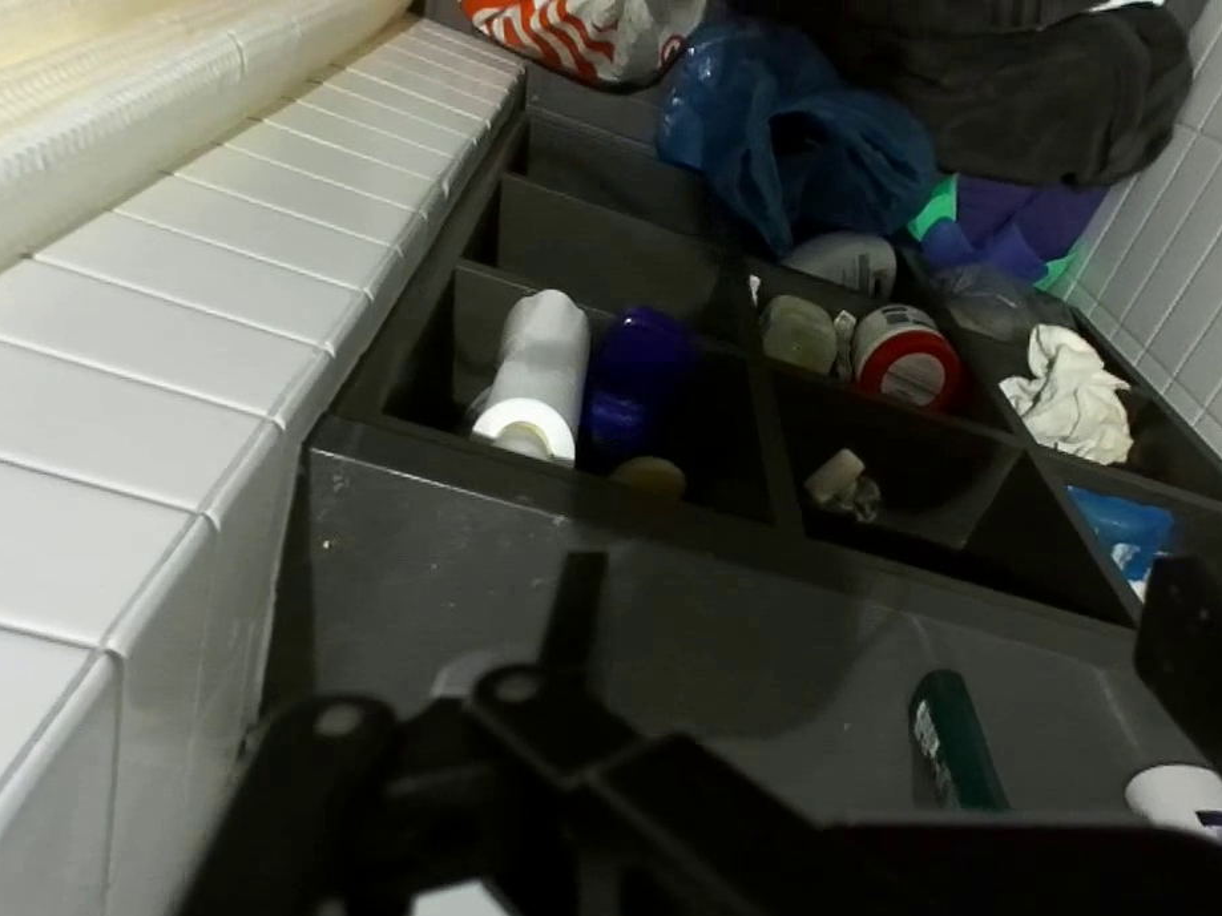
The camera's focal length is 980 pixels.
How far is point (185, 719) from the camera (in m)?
0.400
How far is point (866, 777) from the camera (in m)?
0.606
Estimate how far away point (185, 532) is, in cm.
35.2
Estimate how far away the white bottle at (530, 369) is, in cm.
62.0
